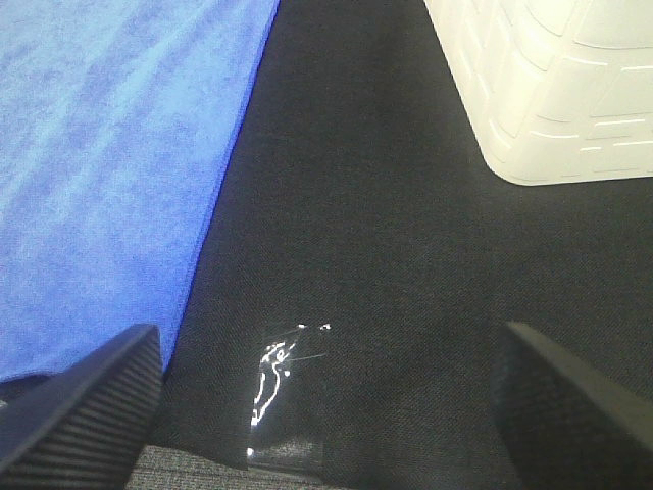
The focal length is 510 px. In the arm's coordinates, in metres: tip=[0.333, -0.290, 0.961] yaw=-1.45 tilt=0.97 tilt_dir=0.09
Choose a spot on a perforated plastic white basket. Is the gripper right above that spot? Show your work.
Perforated plastic white basket: pixel (554, 74)
Going straight down, the gripper lands: below the image
Offset right in the image ≈ 0.155 m
Offset up in the image ≈ 0.227 m
Image right, in the arm's axes = (cos(yaw), sin(yaw)) = (cos(-1.45), sin(-1.45)) = (0.121, -0.993)
Image up, in the arm's axes = (-sin(yaw), cos(yaw)) = (0.993, 0.121)
Move = offset right × image right + offset up × image up = 0.155 × (0.121, -0.993) + 0.227 × (0.993, 0.121) = (0.244, -0.126) m
Target = tip + move = (0.333, -0.290) + (0.244, -0.126) = (0.577, -0.416) m
Length of the move = √(0.244² + (-0.126)²) = 0.275 m
Lined up (within 0.02 m)? 0.275 ≥ 0.02, so no
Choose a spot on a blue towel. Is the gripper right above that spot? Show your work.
Blue towel: pixel (126, 92)
Going straight down, the gripper lands: below the image
Offset right in the image ≈ -0.175 m
Offset up in the image ≈ 0.344 m
Image right, in the arm's axes = (cos(yaw), sin(yaw)) = (cos(-1.45), sin(-1.45)) = (0.121, -0.993)
Image up, in the arm's axes = (-sin(yaw), cos(yaw)) = (0.993, 0.121)
Move = offset right × image right + offset up × image up = -0.175 × (0.121, -0.993) + 0.344 × (0.993, 0.121) = (0.320, 0.215) m
Target = tip + move = (0.333, -0.290) + (0.320, 0.215) = (0.653, -0.075) m
Length of the move = √(0.320² + 0.215²) = 0.386 m
Lined up (within 0.02 m)? 0.386 ≥ 0.02, so no
